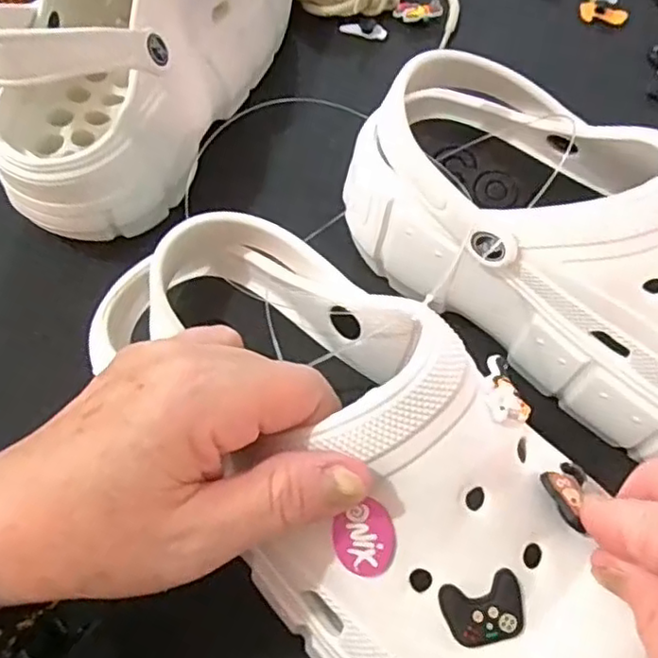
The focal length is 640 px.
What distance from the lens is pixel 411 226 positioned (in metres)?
0.293

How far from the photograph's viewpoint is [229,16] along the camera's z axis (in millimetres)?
370

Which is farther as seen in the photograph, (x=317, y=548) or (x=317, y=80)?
(x=317, y=80)

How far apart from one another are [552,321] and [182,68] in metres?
0.232

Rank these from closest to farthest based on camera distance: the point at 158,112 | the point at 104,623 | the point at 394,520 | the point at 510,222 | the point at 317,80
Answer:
the point at 394,520
the point at 104,623
the point at 510,222
the point at 158,112
the point at 317,80

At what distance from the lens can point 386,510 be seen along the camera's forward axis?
0.205 m

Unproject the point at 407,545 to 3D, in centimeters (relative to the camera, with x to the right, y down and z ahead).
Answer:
(2.5, 6.8, 20.7)

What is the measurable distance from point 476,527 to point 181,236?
0.151m

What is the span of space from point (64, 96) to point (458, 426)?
0.953 feet

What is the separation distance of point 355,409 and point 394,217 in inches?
5.02

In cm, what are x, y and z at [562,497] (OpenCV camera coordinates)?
(7.3, 5.2, 20.5)

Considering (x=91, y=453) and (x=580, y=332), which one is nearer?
(x=91, y=453)

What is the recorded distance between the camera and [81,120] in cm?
34.4

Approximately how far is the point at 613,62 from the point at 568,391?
10.62 inches

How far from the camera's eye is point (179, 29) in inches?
13.26

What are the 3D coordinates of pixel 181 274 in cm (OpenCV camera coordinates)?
(-6.5, -2.4, 27.9)

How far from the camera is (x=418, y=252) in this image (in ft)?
0.996

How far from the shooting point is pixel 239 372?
0.618ft

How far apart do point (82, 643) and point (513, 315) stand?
216 mm

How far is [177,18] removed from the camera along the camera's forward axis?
0.334 metres

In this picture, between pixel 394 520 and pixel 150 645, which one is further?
pixel 150 645

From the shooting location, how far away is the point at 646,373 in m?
0.269

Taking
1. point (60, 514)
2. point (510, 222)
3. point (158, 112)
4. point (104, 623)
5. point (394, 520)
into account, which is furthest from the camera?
point (158, 112)
